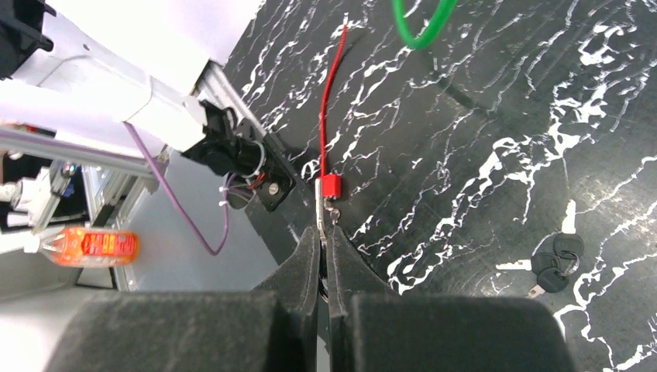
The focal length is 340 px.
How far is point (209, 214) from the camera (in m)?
0.66
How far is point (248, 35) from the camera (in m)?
0.69
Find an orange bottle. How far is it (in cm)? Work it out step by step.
Location: (83, 247)
Opposite edges: (81, 227), (81, 266)
Span in pixels = 266 - 227 = 39 px
Real span ≈ 8.7 cm
Distance = focal length · real span / span in pixels = 340 · 8.7 / 39 = 75.8 cm
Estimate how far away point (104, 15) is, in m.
0.60
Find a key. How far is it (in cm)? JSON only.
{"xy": [544, 260], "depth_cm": 30.7}
